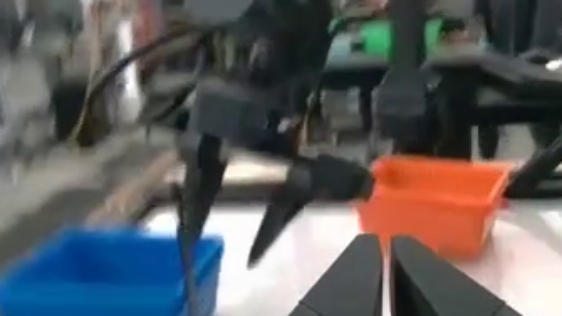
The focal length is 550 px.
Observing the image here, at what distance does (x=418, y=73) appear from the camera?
26.50 inches

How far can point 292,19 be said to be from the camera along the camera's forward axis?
1.255ft

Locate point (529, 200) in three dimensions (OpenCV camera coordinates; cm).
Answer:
(32.3, 5.5, 67.7)

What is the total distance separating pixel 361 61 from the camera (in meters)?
1.079

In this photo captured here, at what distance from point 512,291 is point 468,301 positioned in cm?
46.3

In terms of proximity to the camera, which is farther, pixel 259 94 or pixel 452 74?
pixel 452 74

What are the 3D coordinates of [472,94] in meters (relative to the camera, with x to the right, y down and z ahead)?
(0.375, -0.123, 1.031)

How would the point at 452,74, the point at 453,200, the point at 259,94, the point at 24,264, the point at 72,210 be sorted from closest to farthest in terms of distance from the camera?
the point at 259,94, the point at 24,264, the point at 453,200, the point at 452,74, the point at 72,210

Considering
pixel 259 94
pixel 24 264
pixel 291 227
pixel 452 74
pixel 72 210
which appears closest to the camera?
pixel 259 94

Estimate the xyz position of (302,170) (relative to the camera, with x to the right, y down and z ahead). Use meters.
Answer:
(0.017, 0.009, 0.395)

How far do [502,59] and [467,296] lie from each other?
3.717ft

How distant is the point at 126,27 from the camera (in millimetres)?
4161

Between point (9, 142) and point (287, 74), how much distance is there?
390.6 cm

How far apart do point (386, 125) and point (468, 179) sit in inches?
5.13

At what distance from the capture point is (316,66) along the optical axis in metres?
0.416

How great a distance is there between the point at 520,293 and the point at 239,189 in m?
0.416

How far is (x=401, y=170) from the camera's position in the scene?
67.4cm

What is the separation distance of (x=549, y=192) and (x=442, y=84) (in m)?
0.400

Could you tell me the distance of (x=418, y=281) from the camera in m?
0.080

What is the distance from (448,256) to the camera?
0.556 m

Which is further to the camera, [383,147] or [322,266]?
[383,147]

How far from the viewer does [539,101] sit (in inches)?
38.92

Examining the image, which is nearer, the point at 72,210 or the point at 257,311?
the point at 257,311
